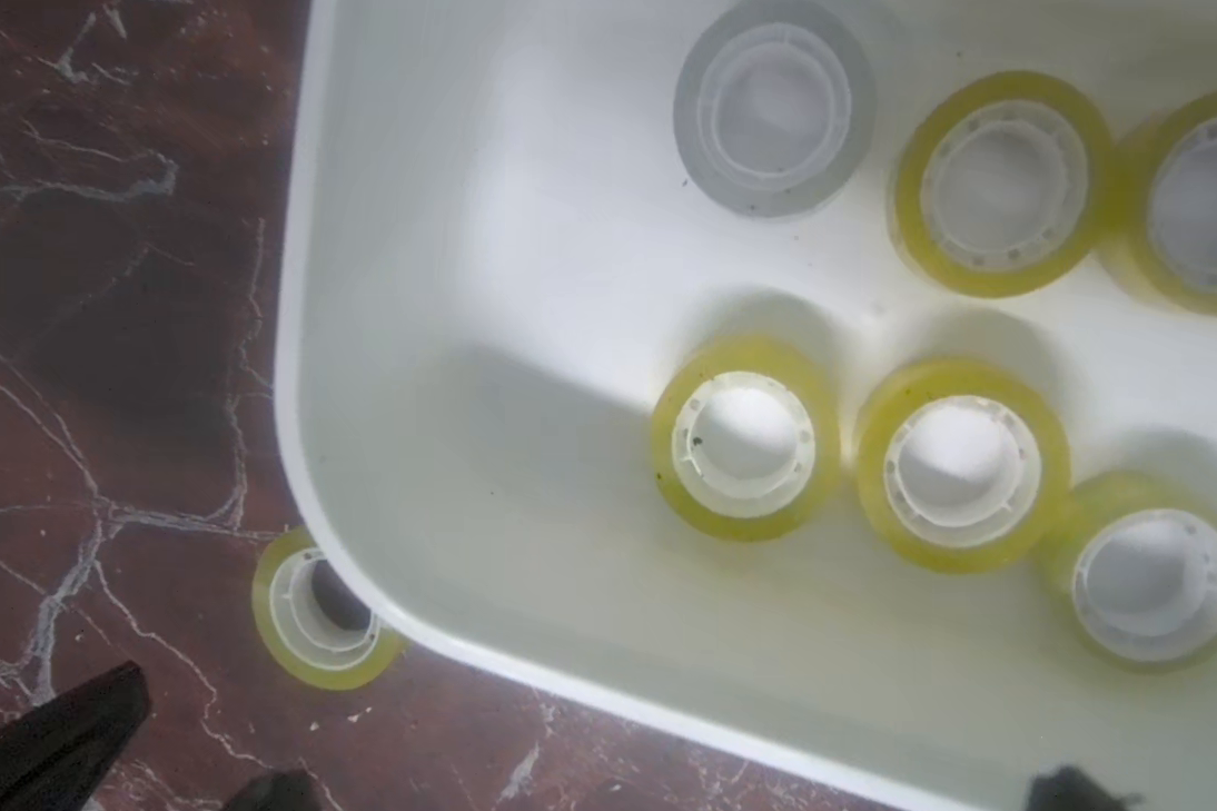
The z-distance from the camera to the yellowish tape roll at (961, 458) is 20 centimeters.
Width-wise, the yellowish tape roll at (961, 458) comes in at 5 centimeters.
